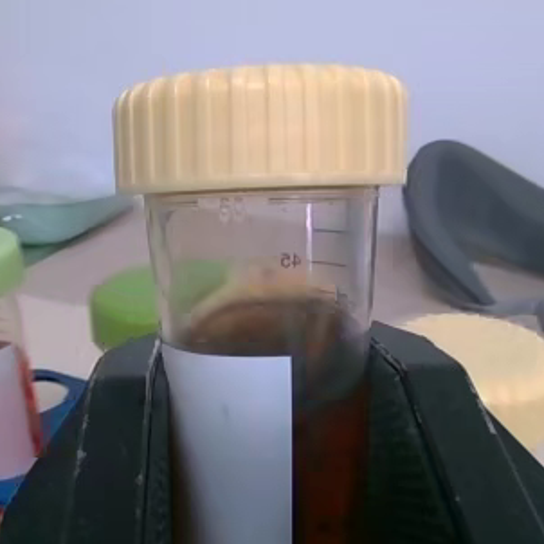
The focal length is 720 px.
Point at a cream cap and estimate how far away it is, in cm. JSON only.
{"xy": [272, 125], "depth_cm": 6.8}
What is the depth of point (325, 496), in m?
0.076
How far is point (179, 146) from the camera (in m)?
0.071
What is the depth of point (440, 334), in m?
0.133
